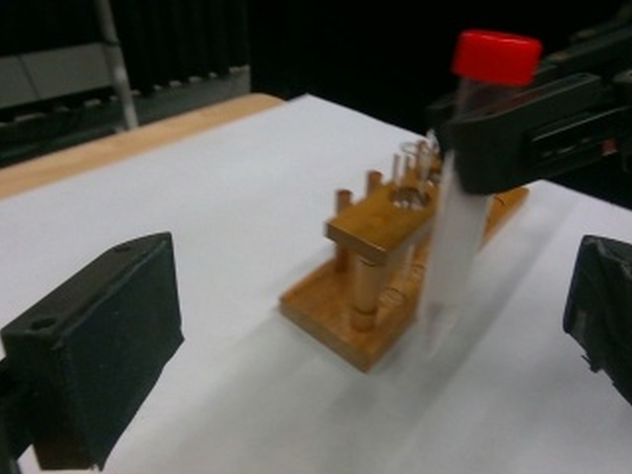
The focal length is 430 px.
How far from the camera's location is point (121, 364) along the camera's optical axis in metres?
0.073

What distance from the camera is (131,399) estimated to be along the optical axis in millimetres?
76

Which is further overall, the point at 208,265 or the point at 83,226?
the point at 83,226

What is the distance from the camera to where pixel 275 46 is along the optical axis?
4.472 ft

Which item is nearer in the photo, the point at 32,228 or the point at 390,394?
the point at 390,394

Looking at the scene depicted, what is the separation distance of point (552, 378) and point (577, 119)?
180mm

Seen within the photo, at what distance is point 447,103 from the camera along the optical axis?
136mm

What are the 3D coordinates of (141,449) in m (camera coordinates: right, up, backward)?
(-0.081, -0.098, -0.200)

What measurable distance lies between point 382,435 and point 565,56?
0.179 m

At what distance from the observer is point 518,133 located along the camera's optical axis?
11.0 centimetres

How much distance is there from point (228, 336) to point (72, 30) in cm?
200.2

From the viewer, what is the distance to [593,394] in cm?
22.7

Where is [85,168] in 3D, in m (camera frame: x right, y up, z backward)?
(-0.232, 0.069, -0.441)

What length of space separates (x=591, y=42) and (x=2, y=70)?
5.796ft

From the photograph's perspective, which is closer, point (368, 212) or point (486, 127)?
point (486, 127)

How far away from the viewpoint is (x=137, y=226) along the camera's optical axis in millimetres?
334

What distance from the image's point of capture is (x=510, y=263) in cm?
31.1

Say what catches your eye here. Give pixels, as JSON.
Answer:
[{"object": "wooden rack", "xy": [388, 267]}]
